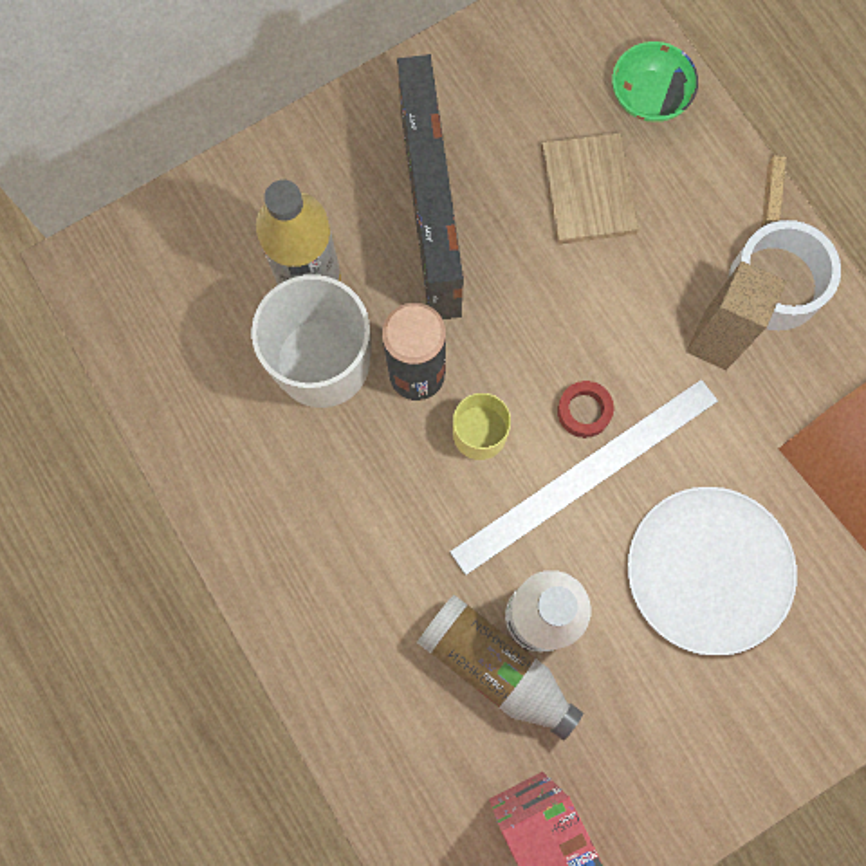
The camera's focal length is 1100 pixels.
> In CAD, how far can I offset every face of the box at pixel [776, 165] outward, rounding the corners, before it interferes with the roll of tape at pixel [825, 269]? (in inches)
0.4
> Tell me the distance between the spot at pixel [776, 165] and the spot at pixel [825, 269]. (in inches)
4.6
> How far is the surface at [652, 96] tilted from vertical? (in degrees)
90
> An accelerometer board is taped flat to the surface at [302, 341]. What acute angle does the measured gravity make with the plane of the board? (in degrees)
90
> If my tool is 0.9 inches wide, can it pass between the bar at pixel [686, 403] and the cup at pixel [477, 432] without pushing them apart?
Yes
